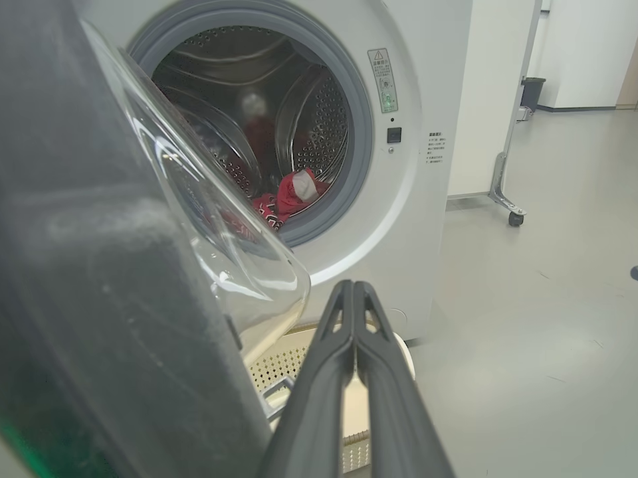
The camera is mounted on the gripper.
Operator: Can you tell if the point at column 369, row 228 is closer to the camera than the point at column 547, row 267? Write 1 for yes and 0 for no.
Robot: 1
Operator: How far does the camera sit from the point at column 567, row 169 in metres? No need to be exact.
Robot: 1.53
Operator: Determine the distance from the point at column 446, row 408 to the point at column 369, row 228. I need it in metres. No need to be exact.
Robot: 0.34
Operator: Ranking the point at column 461, row 336 and the point at column 446, row 408 by distance from the camera, which comes out farther?
Robot: point at column 461, row 336
Operator: How far into the scene is the point at column 288, row 216, counting from the camera in metres? No need to be exact.
Robot: 0.54
Operator: How far off is the point at column 482, row 208 from whoever took this picture in metres? No need to be exact.
Robot: 1.22
Operator: Measure the point at column 461, row 336 to the point at column 482, row 208, straight line. I need it in metres. No need to be exact.
Robot: 0.70
